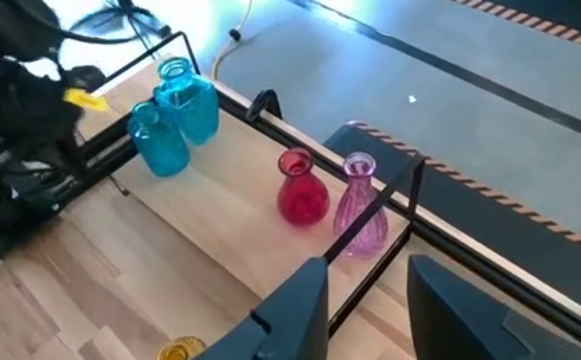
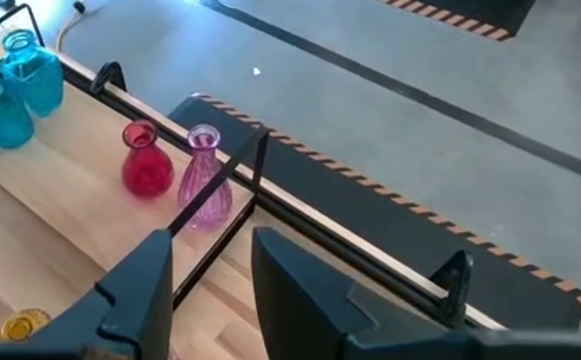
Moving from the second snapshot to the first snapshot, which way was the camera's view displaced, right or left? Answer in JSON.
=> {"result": "left"}
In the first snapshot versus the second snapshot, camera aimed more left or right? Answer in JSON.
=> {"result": "left"}
